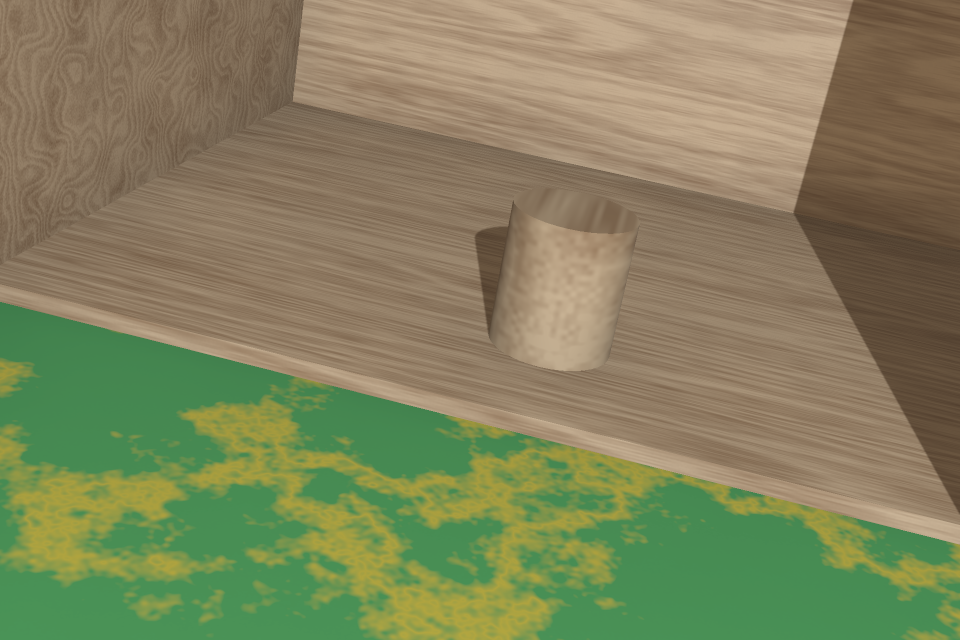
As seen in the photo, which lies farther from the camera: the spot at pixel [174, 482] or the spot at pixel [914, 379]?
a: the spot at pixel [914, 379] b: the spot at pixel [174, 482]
a
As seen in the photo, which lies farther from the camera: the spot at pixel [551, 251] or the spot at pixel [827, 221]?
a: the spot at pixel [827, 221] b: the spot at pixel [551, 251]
a
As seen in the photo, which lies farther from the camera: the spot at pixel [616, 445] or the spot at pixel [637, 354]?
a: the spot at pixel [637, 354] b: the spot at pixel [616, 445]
a
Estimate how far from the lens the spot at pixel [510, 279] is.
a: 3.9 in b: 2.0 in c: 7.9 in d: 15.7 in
d
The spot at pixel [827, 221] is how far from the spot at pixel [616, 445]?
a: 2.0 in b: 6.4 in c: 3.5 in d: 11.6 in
d
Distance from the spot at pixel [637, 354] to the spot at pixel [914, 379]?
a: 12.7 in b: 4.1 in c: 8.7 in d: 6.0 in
b
